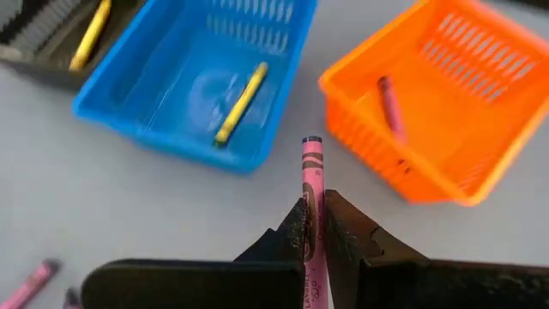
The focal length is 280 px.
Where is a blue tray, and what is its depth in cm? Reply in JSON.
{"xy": [160, 91], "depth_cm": 22.1}
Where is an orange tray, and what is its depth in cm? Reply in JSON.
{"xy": [461, 60], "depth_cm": 23.8}
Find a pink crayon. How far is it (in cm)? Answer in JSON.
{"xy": [313, 197], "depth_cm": 9.7}
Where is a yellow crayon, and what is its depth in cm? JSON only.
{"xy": [237, 112], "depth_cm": 21.3}
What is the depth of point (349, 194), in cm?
20.1
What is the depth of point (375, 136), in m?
0.169
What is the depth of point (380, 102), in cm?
23.5
